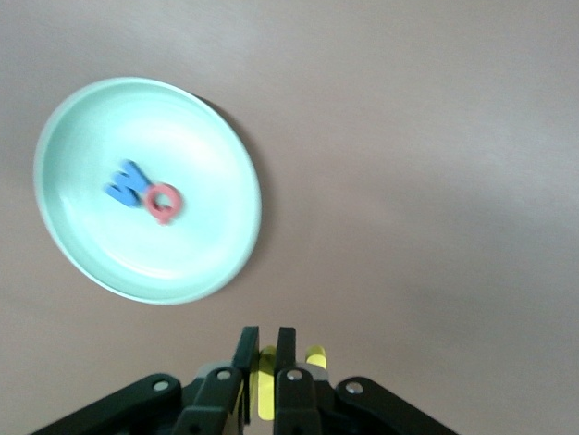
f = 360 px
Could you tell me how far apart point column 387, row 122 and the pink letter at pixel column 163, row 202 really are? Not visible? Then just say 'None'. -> 21.2 cm
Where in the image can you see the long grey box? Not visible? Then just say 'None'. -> None
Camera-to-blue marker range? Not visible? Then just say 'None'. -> None
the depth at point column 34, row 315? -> I'd estimate 39.1 cm.
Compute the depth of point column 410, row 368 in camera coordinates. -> Looks like 36.6 cm.
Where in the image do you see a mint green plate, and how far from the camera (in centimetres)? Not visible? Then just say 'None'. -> column 163, row 122, 31.4 cm
